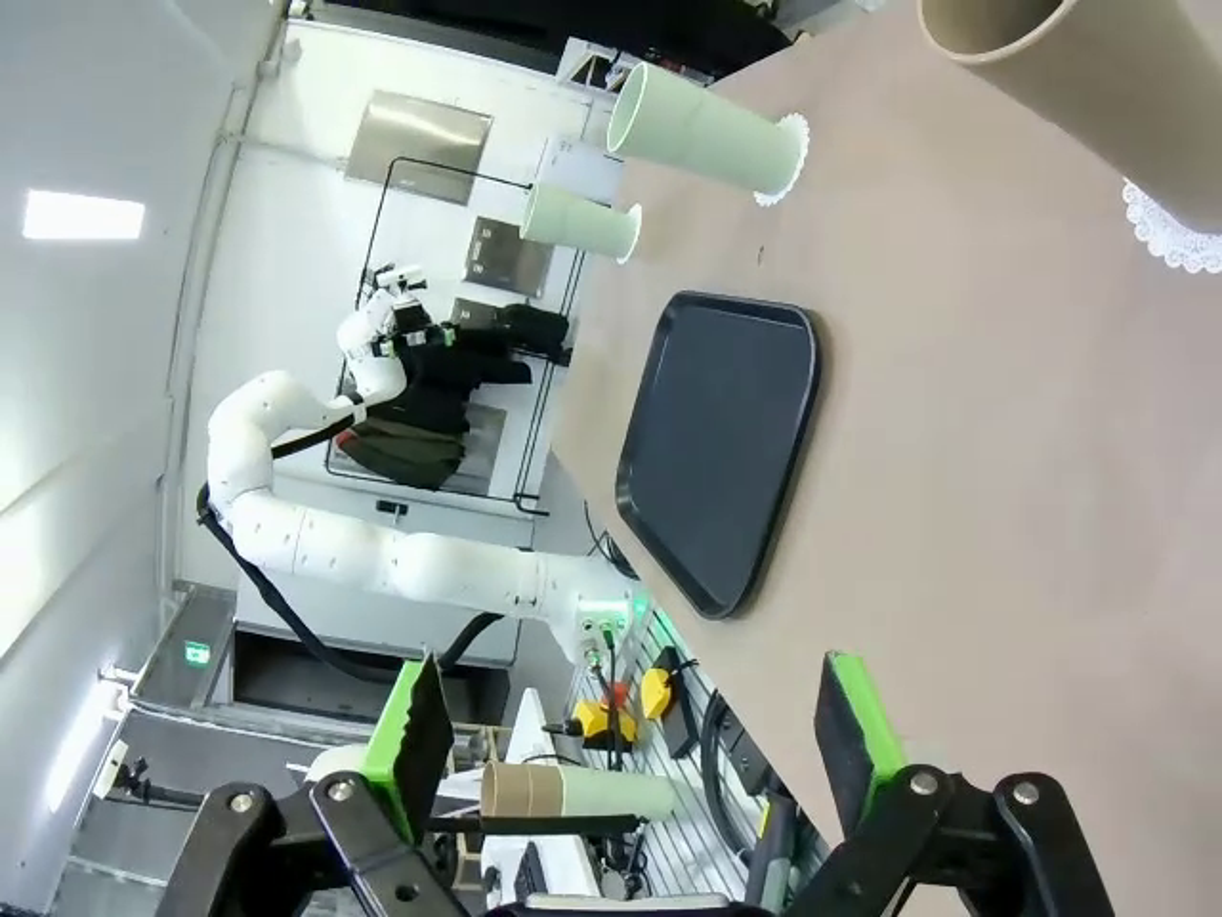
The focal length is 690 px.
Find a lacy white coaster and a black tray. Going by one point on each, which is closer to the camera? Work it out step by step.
Lacy white coaster: at (1190, 249), depth: about 21.8 cm
Black tray: at (732, 371), depth: about 61.8 cm
Compare the depths: 21.8 < 61.8
Closer: lacy white coaster
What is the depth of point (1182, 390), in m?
0.223
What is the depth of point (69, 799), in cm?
234.9
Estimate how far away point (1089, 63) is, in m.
0.143
